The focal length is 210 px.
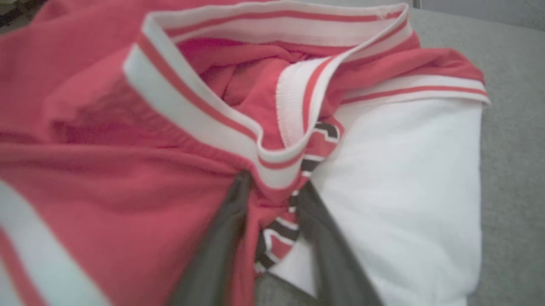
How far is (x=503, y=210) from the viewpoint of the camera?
0.285 feet

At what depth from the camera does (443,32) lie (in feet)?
0.56
